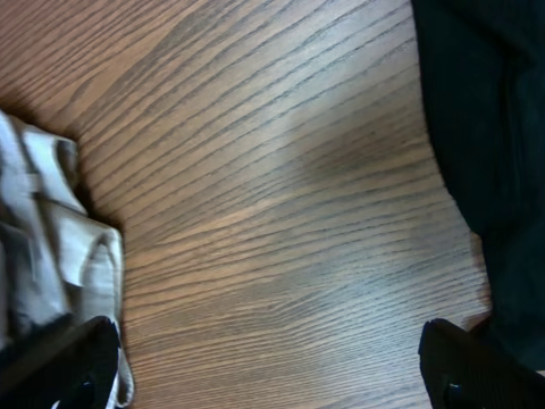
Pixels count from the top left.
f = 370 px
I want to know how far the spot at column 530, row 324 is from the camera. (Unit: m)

The spot at column 530, row 324 sits about 0.208 metres away.

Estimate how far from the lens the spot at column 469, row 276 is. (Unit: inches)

Approximately 8.9 inches.

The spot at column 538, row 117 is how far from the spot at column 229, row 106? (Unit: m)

Around 0.158 metres.

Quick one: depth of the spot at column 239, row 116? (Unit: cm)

That's 22.6 centimetres.

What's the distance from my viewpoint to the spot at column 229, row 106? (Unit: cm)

Approximately 22.5 centimetres.

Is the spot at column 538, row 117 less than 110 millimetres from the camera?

no

